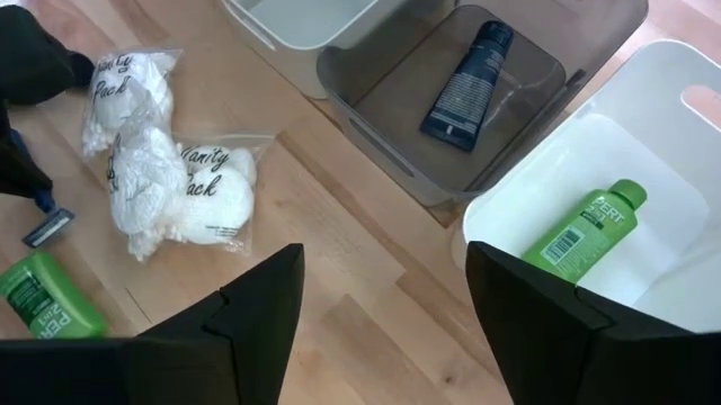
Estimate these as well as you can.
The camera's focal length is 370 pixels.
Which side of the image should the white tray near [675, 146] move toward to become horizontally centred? left
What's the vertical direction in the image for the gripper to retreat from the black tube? down
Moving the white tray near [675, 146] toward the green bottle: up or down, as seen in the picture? down
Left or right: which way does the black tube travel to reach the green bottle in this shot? right
